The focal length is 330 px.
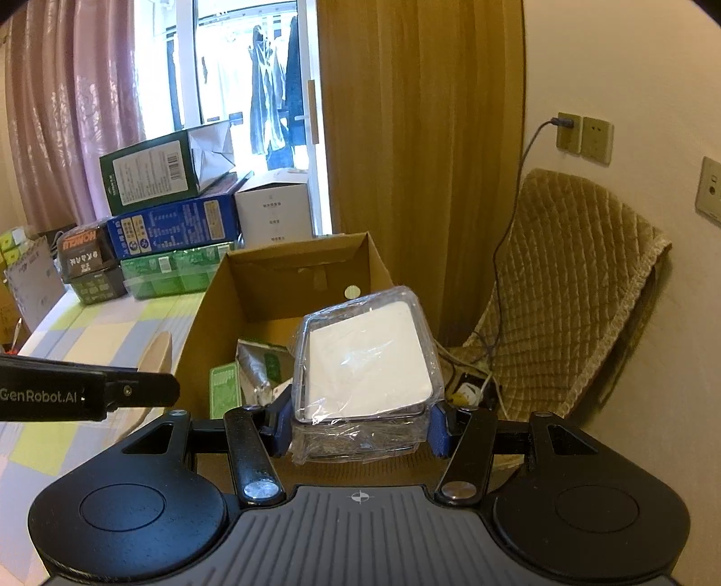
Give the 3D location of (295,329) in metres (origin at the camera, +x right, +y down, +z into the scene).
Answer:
(-0.097, 0.027, 0.512)

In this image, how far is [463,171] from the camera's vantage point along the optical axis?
2.481ft

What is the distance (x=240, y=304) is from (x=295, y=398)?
41.1 centimetres

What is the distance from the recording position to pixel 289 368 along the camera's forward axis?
0.42 meters

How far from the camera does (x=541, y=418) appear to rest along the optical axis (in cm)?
8.2

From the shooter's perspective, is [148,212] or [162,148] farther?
[148,212]

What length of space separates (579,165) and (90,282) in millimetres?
1084

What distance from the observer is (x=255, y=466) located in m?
0.07

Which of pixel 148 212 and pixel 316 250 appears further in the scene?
pixel 148 212

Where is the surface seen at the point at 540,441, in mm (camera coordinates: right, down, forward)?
(45, 32, 70)

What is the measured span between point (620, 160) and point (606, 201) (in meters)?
0.10

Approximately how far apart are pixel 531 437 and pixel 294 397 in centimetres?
8.6

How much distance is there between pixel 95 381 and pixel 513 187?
938mm

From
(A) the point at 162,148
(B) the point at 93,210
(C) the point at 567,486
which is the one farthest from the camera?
(B) the point at 93,210

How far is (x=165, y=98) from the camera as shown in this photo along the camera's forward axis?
124.9cm

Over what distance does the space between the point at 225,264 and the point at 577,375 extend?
63.0 cm

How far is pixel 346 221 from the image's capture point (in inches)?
31.14

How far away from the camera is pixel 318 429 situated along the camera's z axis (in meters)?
0.12

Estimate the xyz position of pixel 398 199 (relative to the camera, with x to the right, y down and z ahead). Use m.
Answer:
(0.093, -0.271, 0.779)

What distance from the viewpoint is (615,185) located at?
1.516ft

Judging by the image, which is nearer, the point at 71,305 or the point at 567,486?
the point at 567,486

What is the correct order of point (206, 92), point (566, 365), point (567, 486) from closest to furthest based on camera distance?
1. point (567, 486)
2. point (566, 365)
3. point (206, 92)

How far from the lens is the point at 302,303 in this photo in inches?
20.51
